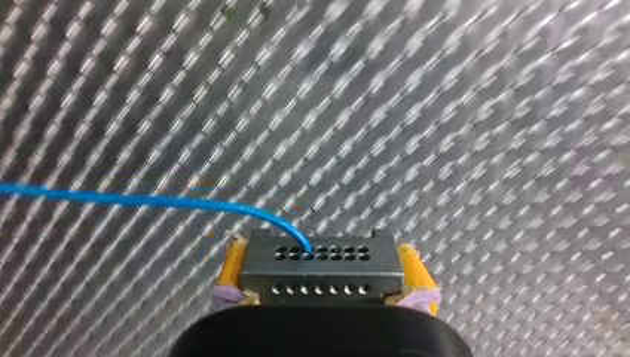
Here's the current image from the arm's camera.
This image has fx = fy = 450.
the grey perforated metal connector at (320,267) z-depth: 0.113 metres
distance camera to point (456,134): 0.260 metres
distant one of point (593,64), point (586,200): Point (586,200)
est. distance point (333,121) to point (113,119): 0.130 metres
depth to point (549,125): 0.254 metres
